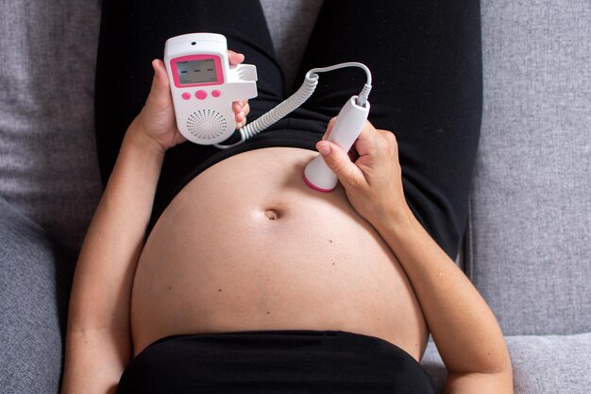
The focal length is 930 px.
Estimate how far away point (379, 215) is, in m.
1.131
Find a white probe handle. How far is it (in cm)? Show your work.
Position in the image: (343, 139)
Endpoints: (312, 188), (367, 101)
Apparent size = √((367 - 312)² + (188 - 101)²) = 103 px
Physical size ≈ 11.9 cm
Depth = focal length · physical size / apparent size = 930 · 11.9 / 103 = 107.4 cm
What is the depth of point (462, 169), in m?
1.280
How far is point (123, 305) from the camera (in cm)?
121.0
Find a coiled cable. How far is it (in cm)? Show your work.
Position in the image: (296, 101)
Endpoints: (215, 145), (366, 67)
Apparent size = √((366 - 215)² + (145 - 67)²) = 170 px
Physical size ≈ 21.4 cm
Depth = focal length · physical size / apparent size = 930 · 21.4 / 170 = 117.1 cm
